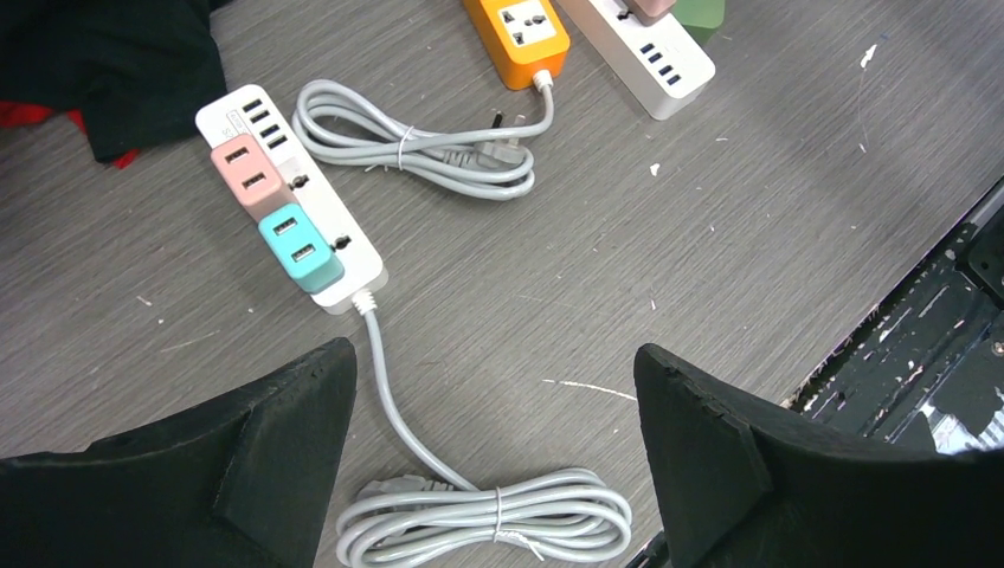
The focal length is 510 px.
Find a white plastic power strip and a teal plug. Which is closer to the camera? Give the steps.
White plastic power strip: pixel (224, 117), depth ≈ 32.8 cm
Teal plug: pixel (294, 239), depth ≈ 27.3 cm
Comparison: 27.3 < 32.8
Answer: teal plug
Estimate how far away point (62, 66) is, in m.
0.32
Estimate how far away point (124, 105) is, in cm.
33.3
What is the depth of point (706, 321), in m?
0.37
